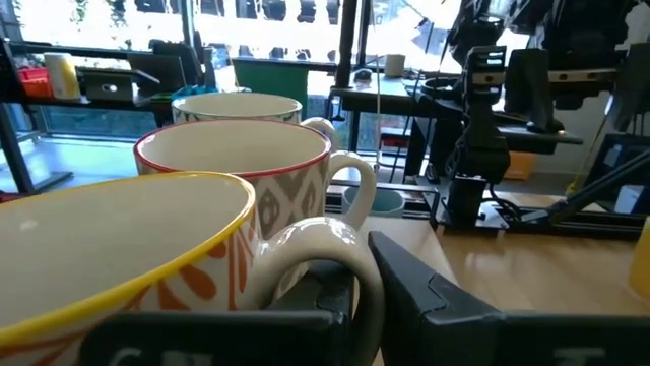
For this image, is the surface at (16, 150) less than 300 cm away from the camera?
Yes
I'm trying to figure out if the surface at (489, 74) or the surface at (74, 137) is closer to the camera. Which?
The surface at (489, 74)
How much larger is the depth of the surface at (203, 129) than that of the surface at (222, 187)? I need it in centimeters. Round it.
7 cm
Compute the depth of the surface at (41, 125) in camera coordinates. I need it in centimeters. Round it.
323 cm
